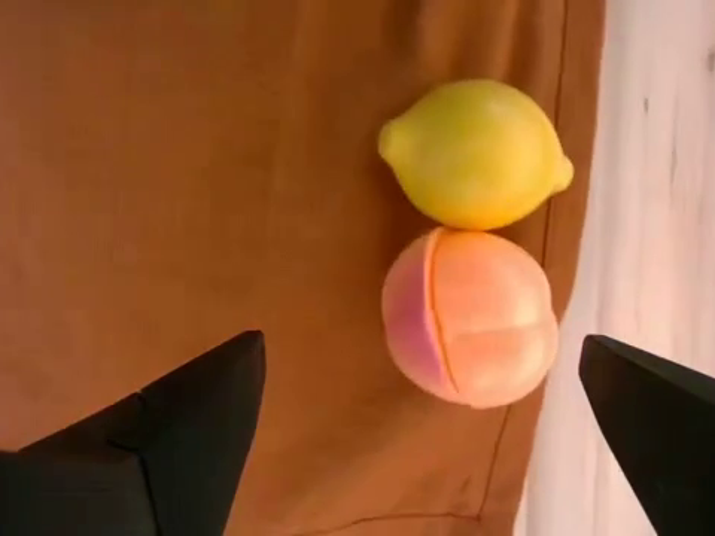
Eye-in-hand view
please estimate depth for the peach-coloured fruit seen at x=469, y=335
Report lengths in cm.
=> Approximately 13 cm.
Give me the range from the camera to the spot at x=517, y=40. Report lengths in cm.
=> I'd say 16 cm.
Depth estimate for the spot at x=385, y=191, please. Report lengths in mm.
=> That's 158 mm.
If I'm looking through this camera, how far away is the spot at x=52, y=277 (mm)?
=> That's 152 mm.
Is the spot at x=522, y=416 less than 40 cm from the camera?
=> yes
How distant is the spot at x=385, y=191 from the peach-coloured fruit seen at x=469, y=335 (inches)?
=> roughly 2 in
